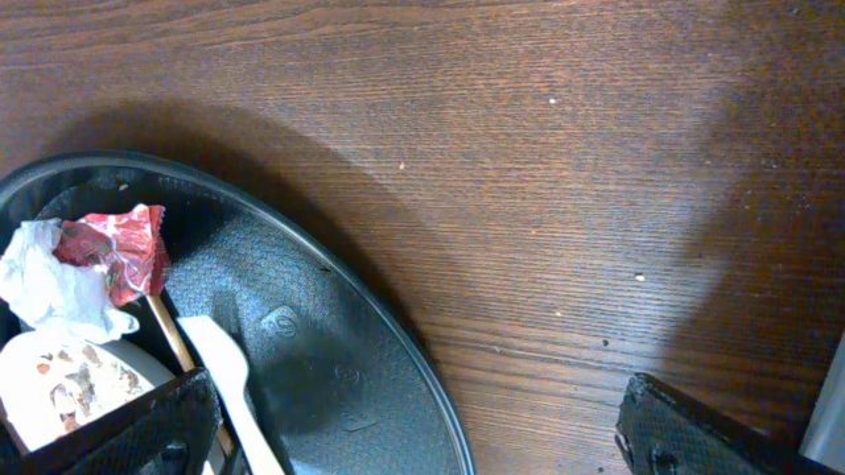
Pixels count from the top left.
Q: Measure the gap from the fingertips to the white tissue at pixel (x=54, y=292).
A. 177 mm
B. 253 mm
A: B
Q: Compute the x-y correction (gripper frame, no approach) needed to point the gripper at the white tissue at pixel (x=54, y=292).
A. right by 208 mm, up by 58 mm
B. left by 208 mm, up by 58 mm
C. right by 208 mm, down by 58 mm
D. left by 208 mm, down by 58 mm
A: D
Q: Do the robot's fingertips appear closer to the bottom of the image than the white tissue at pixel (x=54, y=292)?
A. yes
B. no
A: A
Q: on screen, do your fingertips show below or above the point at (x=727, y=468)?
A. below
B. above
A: B
